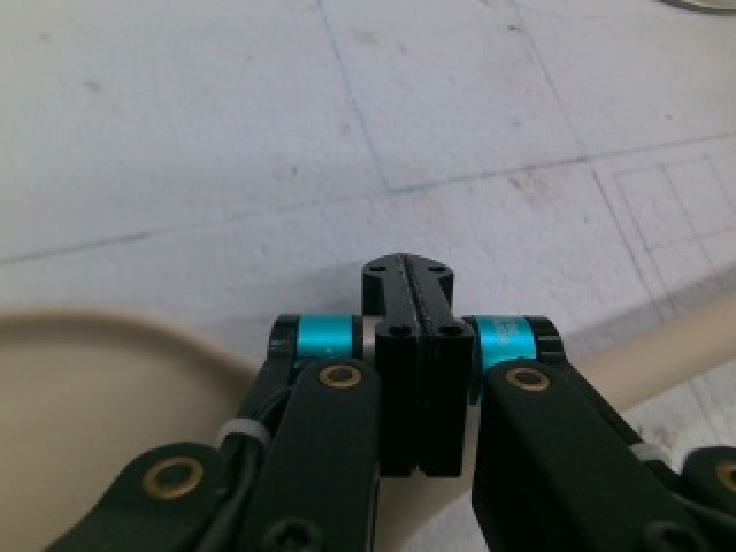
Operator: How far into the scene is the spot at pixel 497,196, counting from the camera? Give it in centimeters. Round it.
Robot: Looks like 13 centimeters.
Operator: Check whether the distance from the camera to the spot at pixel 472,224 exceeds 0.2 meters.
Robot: no
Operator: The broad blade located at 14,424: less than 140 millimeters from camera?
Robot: yes
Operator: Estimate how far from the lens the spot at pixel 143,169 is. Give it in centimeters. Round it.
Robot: About 11 centimeters from the camera.
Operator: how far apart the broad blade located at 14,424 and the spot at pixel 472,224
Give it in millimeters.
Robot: 104 millimeters
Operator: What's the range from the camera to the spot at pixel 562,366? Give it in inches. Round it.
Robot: Its depth is about 3 inches.
